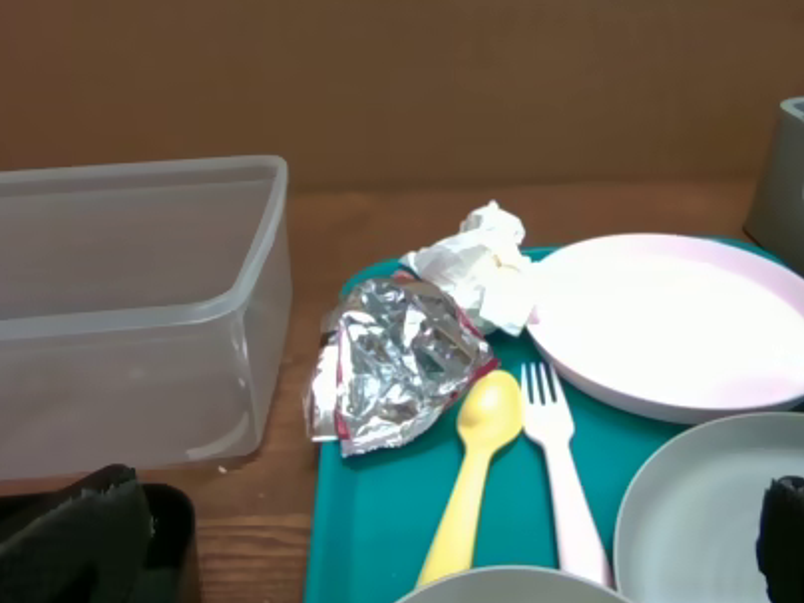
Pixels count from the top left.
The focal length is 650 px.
> Tell me whether the white napkin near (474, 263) sits left of the fingers.
No.
> Need depth of the white napkin from the camera.
Approximately 37.9 centimetres.
